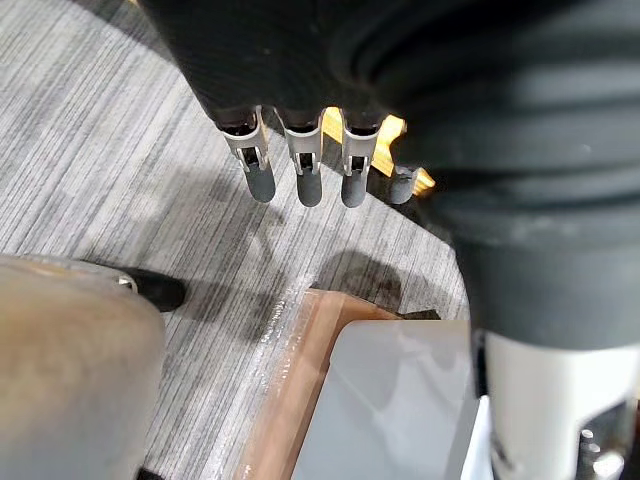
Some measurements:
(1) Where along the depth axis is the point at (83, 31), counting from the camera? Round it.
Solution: The picture puts the point at (83, 31) at a depth of 48 centimeters.
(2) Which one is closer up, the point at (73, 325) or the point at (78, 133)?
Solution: In the depth comparison of the point at (73, 325) and the point at (78, 133), the closer one is the point at (73, 325).
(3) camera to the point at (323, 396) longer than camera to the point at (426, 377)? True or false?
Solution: true
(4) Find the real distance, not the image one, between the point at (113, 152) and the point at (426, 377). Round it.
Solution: The 3D distance between the point at (113, 152) and the point at (426, 377) comes to 55 centimeters.
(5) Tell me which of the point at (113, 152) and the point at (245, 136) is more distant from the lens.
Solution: As for the point at (113, 152) and the point at (245, 136), the farther away is the point at (113, 152).
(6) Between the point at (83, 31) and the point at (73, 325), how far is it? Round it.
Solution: A string stretched from the point at (73, 325) to the point at (83, 31) would measure 58 centimeters.
